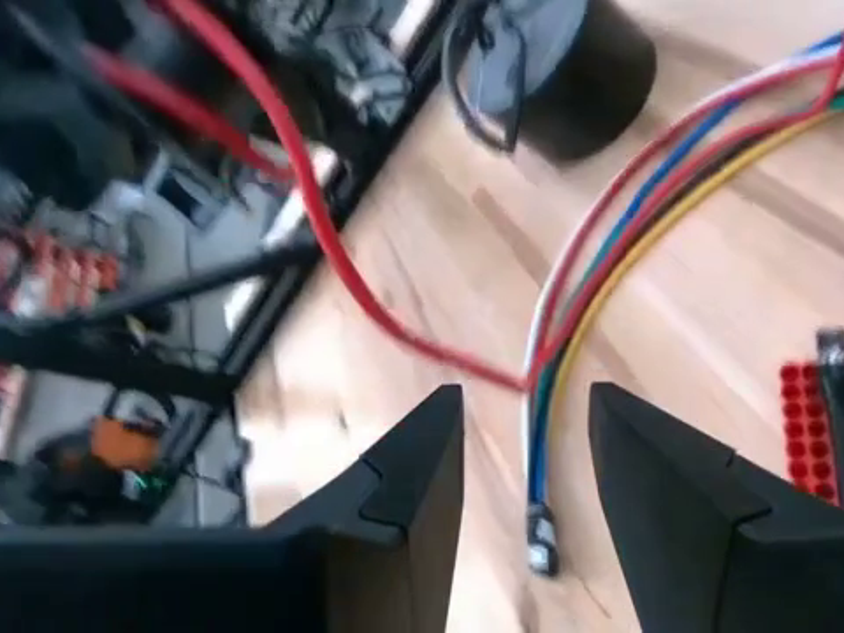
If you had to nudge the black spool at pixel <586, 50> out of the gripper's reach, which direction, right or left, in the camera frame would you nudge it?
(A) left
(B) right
(B)
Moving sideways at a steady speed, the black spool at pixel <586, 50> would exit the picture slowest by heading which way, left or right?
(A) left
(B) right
(A)
